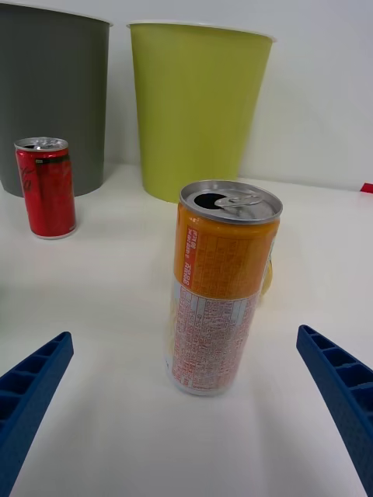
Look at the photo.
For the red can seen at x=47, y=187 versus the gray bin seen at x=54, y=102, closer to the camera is the red can.
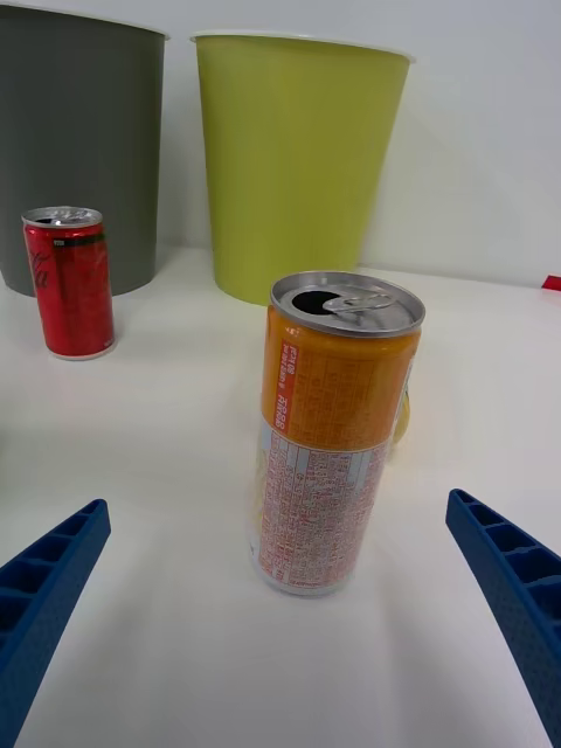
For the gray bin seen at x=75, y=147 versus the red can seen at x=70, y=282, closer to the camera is the red can.
